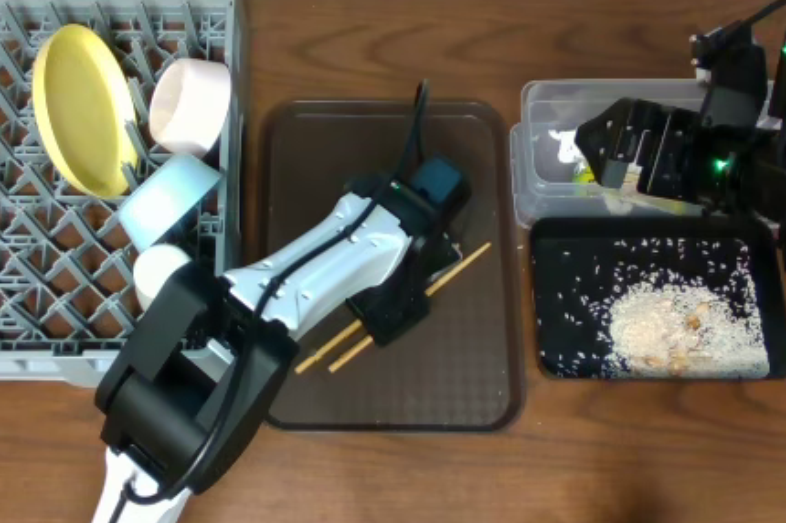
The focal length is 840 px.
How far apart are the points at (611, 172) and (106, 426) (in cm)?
41.2
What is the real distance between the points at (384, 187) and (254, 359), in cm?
23.1
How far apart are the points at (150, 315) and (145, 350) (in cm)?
2.2
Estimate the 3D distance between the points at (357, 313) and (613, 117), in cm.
31.5
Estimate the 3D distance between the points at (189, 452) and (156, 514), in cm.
8.7
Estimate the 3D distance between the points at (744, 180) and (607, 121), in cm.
12.1
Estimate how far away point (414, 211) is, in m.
0.659
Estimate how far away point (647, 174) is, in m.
0.618
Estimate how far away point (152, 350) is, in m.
0.515
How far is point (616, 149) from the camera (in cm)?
62.3
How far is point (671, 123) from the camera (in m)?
0.608
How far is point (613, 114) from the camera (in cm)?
63.7
